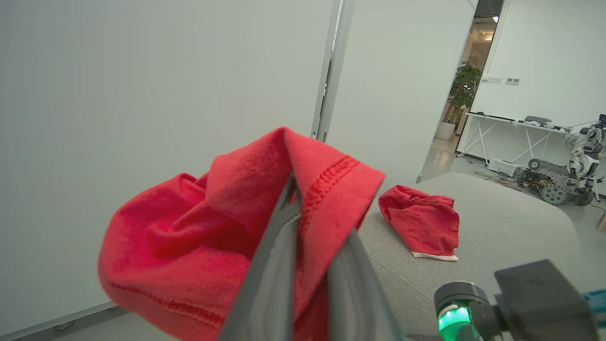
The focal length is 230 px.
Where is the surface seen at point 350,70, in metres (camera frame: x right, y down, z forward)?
(0.162, -0.315, 0.791)

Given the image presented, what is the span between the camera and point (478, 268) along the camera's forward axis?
17.31 inches

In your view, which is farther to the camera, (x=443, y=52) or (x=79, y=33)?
(x=443, y=52)

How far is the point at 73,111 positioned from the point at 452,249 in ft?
2.467

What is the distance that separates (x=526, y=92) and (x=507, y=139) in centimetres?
66.9

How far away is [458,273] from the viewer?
0.426 metres

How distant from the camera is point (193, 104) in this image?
50.7 centimetres

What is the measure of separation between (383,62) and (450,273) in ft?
2.464

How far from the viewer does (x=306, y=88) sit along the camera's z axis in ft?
2.295

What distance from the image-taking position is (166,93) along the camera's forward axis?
1.523ft

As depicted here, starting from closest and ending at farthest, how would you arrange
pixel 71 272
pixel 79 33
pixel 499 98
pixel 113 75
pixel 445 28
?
1. pixel 79 33
2. pixel 113 75
3. pixel 71 272
4. pixel 445 28
5. pixel 499 98

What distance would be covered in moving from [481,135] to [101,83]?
446.4cm

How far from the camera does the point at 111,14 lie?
36.6cm

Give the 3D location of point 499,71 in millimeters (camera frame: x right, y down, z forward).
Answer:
(2886, -1335, 3283)

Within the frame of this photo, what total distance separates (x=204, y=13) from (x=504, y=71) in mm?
4286

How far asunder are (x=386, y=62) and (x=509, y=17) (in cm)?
382.6

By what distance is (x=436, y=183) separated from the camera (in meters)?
0.905

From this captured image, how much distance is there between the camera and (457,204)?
0.713 metres

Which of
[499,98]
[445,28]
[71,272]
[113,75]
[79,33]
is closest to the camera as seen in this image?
[79,33]

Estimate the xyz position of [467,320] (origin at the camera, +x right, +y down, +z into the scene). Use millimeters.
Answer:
(121, 117, 164)

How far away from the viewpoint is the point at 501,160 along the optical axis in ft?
10.285

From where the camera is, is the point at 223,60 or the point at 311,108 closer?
the point at 223,60

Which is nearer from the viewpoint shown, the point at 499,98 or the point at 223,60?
the point at 223,60
